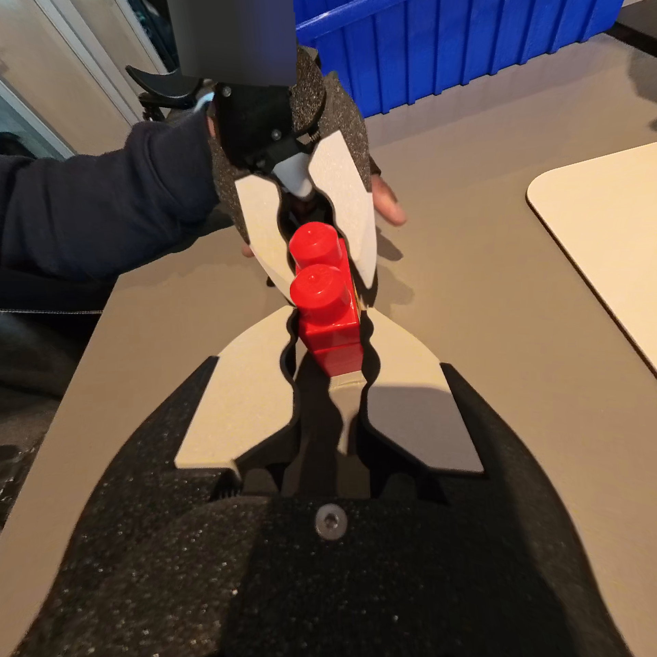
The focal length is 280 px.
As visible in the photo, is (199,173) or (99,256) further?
(99,256)

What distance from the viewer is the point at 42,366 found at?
0.285 m

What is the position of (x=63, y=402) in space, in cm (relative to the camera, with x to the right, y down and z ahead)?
(-22.8, 6.4, 23.7)

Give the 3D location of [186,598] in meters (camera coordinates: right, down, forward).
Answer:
(-0.021, 0.040, 0.041)

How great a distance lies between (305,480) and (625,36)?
0.547 metres

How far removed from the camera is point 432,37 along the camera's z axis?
11.52 inches

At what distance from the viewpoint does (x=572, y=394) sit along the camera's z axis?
0.145 meters

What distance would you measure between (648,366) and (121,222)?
1.383ft

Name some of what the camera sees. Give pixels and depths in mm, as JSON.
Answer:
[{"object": "red block", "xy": [320, 295], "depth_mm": 124}, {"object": "blue bin", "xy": [462, 53], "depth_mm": 308}]

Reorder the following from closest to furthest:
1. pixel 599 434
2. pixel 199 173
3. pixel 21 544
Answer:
pixel 599 434 → pixel 21 544 → pixel 199 173

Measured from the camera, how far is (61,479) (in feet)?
0.652

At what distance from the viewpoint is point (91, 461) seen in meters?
0.200

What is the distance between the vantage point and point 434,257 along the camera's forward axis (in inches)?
8.40

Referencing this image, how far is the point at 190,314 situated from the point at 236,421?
0.688 feet

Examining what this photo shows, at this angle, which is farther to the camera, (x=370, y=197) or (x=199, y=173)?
(x=199, y=173)

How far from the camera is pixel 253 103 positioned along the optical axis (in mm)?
165

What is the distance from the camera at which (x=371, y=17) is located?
275 millimetres

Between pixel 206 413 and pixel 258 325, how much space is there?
0.145 feet
